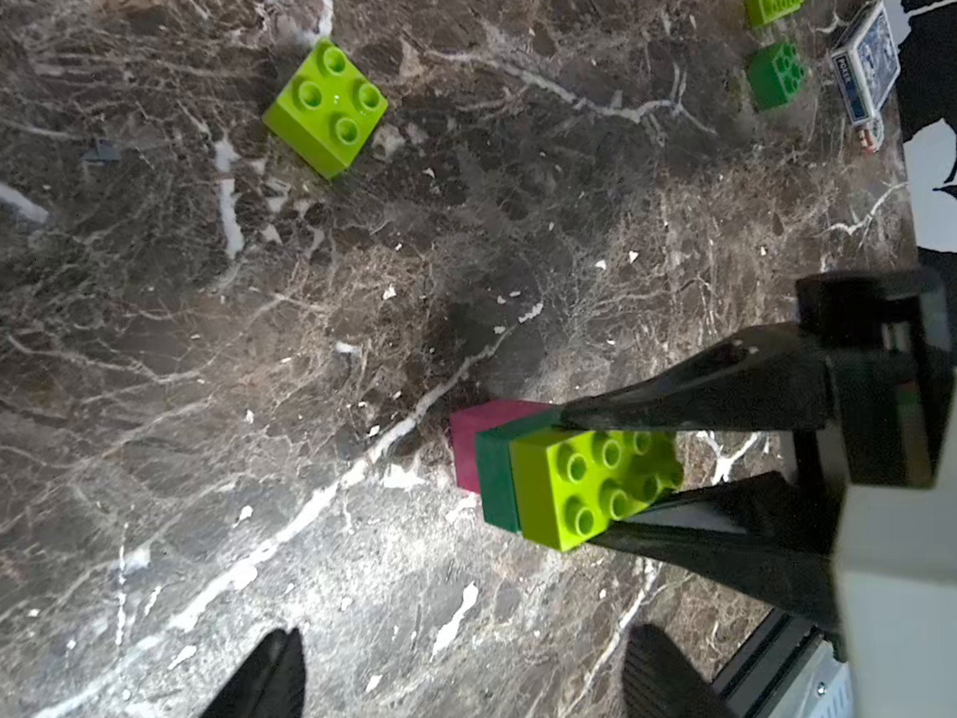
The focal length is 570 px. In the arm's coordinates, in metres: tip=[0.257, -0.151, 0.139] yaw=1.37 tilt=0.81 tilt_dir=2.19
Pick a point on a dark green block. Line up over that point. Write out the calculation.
Dark green block: at (494, 465)
Spot straight below the gripper: (247, 513)
Gap right in the picture ≈ 0.068 m
Gap up in the picture ≈ 0.016 m
Picture right, in the arm's axes = (cos(yaw), sin(yaw)) = (cos(1.37), sin(1.37)) = (0.199, 0.980)
Picture up, in the arm's axes = (-sin(yaw), cos(yaw)) = (-0.980, 0.199)
Move = gap right × picture right + gap up × picture up = 0.068 × (0.199, 0.980) + 0.016 × (-0.980, 0.199) = (-0.002, 0.070) m
Goal = tip + move = (0.257, -0.151) + (-0.002, 0.070) = (0.255, -0.081) m
Length of the move = √((-0.002)² + 0.070²) = 0.070 m
Lined up already (within 0.02 m)? 0.070 ≥ 0.02, so no
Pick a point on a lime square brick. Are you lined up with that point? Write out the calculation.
Lime square brick: at (326, 111)
Spot straight below the gripper: (247, 513)
Gap right in the picture ≈ 0.017 m
Gap up in the picture ≈ 0.132 m
Picture right, in the arm's axes = (cos(yaw), sin(yaw)) = (cos(1.37), sin(1.37)) = (0.199, 0.980)
Picture up, in the arm's axes = (-sin(yaw), cos(yaw)) = (-0.980, 0.199)
Move = gap right × picture right + gap up × picture up = 0.017 × (0.199, 0.980) + 0.132 × (-0.980, 0.199) = (-0.126, 0.043) m
Goal = tip + move = (0.257, -0.151) + (-0.126, 0.043) = (0.131, -0.108) m
Length of the move = √((-0.126)² + 0.043²) = 0.133 m
Lined up (within 0.02 m)? 0.133 ≥ 0.02, so no
